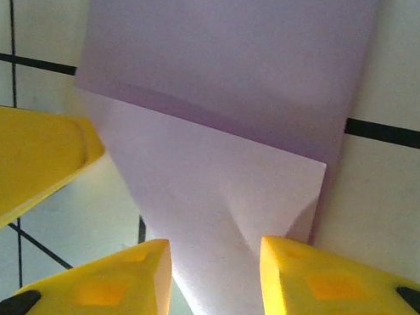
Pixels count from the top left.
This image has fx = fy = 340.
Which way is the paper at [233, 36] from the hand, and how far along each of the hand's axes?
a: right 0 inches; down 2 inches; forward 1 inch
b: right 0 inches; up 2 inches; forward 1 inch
b
